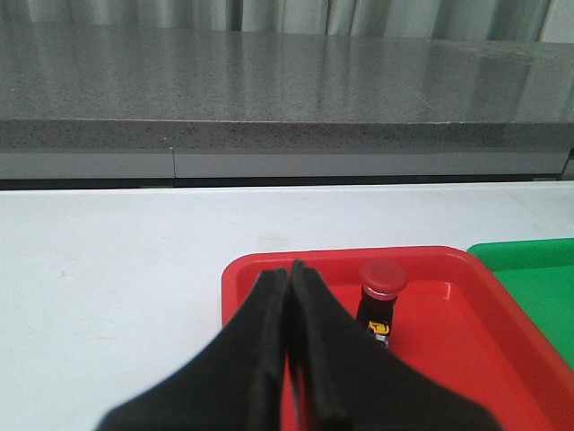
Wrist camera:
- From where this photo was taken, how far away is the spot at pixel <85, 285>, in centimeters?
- 43.7 centimeters.
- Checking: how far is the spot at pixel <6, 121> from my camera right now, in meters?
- 0.540 meters.
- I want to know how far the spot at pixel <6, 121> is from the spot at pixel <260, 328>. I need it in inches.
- 22.7 inches.
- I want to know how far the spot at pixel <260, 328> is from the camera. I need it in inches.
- 3.4 inches.
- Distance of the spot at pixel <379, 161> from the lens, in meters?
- 0.638 meters.
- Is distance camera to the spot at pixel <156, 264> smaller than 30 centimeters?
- Nope.
